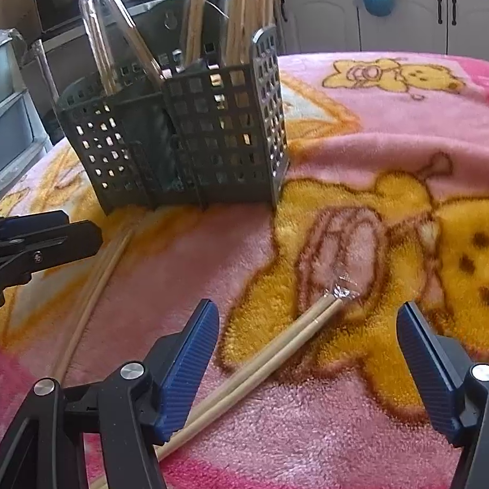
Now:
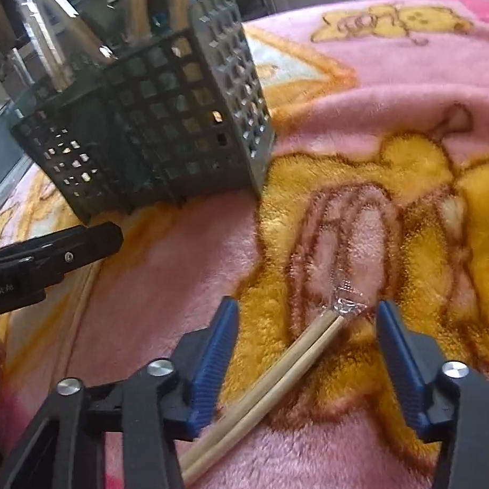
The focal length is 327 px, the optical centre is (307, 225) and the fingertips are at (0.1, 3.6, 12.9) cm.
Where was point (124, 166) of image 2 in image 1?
[157, 167]
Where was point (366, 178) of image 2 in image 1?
[363, 203]
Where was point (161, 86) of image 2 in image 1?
[213, 105]
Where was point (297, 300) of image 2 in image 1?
[304, 287]
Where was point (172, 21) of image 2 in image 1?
[222, 51]
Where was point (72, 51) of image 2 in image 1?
[119, 57]
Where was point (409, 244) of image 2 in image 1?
[394, 253]
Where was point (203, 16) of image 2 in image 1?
[257, 56]
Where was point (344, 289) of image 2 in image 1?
[342, 279]
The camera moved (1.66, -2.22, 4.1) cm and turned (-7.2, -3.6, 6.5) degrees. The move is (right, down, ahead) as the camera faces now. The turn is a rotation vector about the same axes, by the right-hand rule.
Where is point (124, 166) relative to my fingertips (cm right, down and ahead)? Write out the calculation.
Match in image 1: (157, 167)
Lens distortion: too large to triangulate
Depth by eye ~ 19.0 cm
Right of the camera ~ -12.1 cm
Down from the camera ~ -3.9 cm
Offset = (right, down, depth) - fingertips = (-12.1, -3.9, 19.0) - (0.1, 3.6, 12.9) = (-12.2, -7.5, 6.1) cm
Would the fingertips close on that exact spot? no
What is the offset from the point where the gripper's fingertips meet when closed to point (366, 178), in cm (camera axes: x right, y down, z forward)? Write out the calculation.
Match in image 1: (363, 203)
Lens distortion: small
Corrected for the turn = (363, 203) rotated by (7.2, 3.6, -6.5) degrees = (380, 153)
Disparity in y = 153 - 178 = -25 px
Pixels from centre = 153 - 225 = -72 px
Depth = (focal length * move down - pixels from centre * move ahead) / disparity = (327 * (-2.22) - (-72) * 4.1) / (-25) = (-725.94 - (-295.2)) / (-25) = -430.74 / (-25) = 17.2 cm
Right of the camera = (x - centre x) * depth / focal length = (366 - 307) * 17.2 / 327 = 3.1 cm
Down from the camera = (y - centre y) * depth / focal length = (178 - 225) * 17.2 / 327 = -2.5 cm
Offset = (right, down, depth) - fingertips = (3.1, -2.5, 17.2) - (0.1, 3.6, 12.9) = (3.0, -6.1, 4.3) cm
Would the fingertips close on that exact spot? no
